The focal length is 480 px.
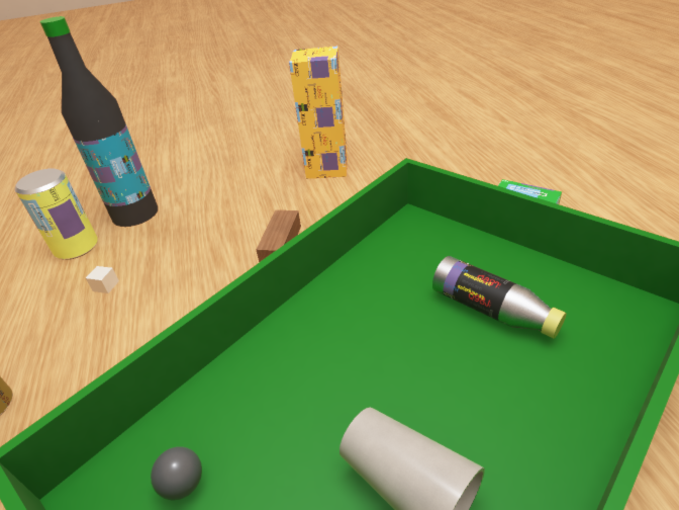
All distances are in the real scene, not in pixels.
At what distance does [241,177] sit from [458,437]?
59.6cm

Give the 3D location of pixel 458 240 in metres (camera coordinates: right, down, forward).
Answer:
(0.166, -0.021, 0.669)

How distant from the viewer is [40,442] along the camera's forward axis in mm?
412

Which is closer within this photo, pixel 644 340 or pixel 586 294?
pixel 644 340

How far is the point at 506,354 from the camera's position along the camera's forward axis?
1.681 feet

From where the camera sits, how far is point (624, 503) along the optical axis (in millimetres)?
323

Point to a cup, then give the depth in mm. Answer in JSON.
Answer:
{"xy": [408, 465], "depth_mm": 363}

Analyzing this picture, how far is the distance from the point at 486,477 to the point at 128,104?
3.863 feet

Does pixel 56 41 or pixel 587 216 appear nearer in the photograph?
pixel 587 216

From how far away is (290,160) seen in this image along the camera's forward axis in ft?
2.957

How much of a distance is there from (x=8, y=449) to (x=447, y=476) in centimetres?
35.4

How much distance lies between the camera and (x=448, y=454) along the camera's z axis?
1.211 ft

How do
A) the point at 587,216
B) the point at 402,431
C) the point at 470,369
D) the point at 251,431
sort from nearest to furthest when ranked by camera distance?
the point at 402,431
the point at 251,431
the point at 470,369
the point at 587,216

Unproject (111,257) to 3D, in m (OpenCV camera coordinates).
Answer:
(-0.340, 0.004, 0.713)

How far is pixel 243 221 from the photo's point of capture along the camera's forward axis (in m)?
0.758

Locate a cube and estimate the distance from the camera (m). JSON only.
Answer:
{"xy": [102, 279], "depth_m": 0.636}

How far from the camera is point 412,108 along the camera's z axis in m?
1.036

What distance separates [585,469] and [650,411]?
0.081 meters

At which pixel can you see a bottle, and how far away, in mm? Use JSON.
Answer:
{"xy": [100, 133], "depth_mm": 676}

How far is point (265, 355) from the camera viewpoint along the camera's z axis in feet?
1.770
